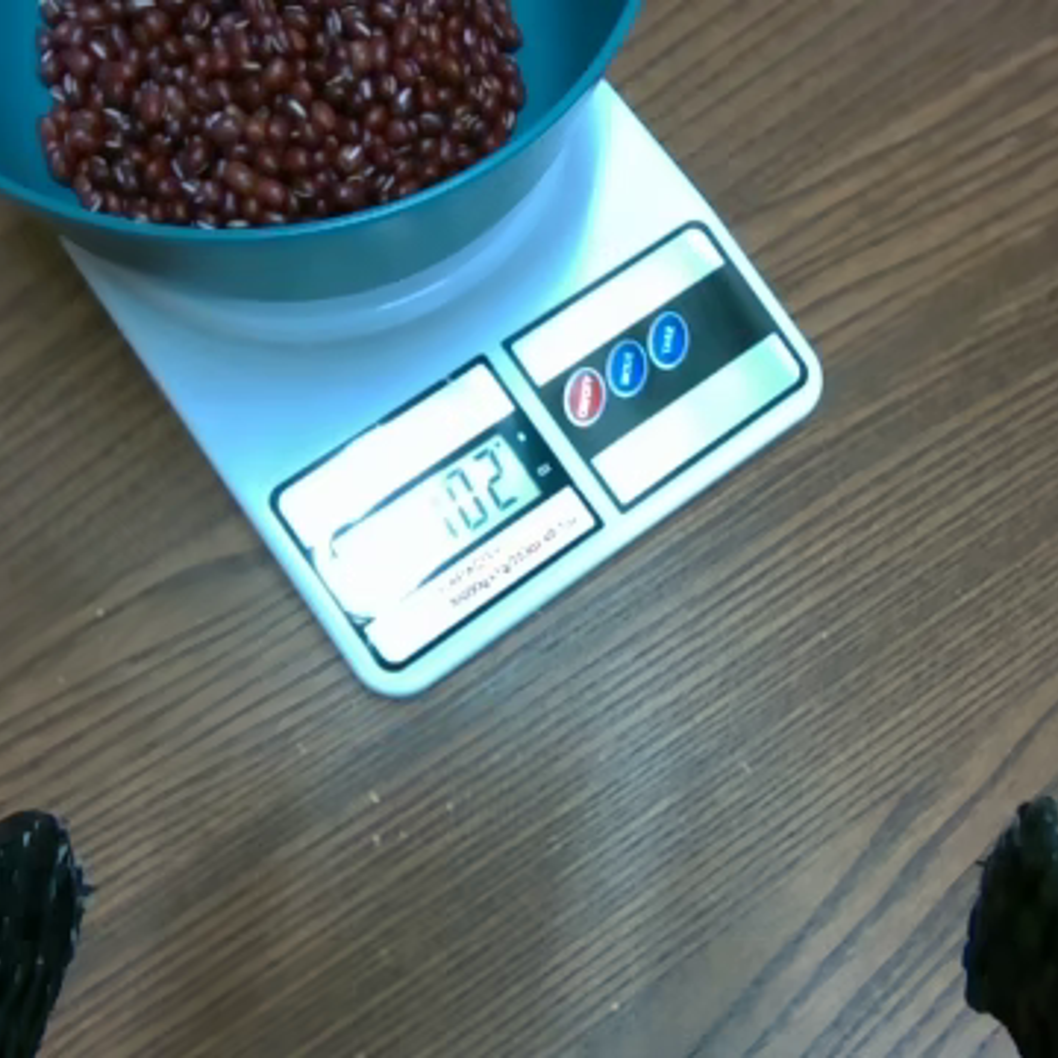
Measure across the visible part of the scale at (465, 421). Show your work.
True span ≈ 15.1 cm
Edges: (227, 482), (679, 170)
Span in pixels = √((679 − 227)² + (482 − 170)²) = 549 px
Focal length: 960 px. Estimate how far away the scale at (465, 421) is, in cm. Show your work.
Depth = focal length × true span ÷ span in pixels = 960 × 15.1 ÷ 549 = 26.4 cm
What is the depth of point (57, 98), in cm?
23.3
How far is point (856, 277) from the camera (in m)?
0.29
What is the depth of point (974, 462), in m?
0.28
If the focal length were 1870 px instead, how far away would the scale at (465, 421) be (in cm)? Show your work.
Depth = focal length × true span ÷ span in pixels = 1870 × 15.1 ÷ 549 = 51.4 cm
